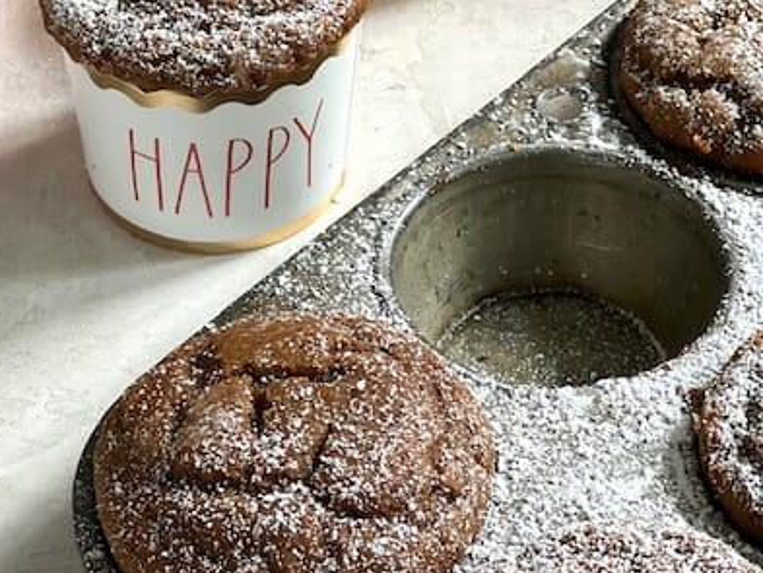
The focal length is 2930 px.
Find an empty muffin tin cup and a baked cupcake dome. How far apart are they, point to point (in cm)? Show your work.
Empty muffin tin cup: pixel (558, 269), depth ≈ 65.4 cm
Baked cupcake dome: pixel (292, 476), depth ≈ 55.7 cm
Offset across the image ≈ 6.9 cm
Depth offset = 65.4 - 55.7 = 9.7 cm
Distance = sqrt(offset across the image^2 + depth offset^2) = sqrt(6.9^2 + 9.7^2) = 11.9 cm
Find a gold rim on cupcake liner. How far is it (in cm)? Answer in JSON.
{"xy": [206, 98], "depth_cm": 61.6}
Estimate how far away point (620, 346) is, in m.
0.643
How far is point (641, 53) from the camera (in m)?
0.634
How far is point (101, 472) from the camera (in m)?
0.568
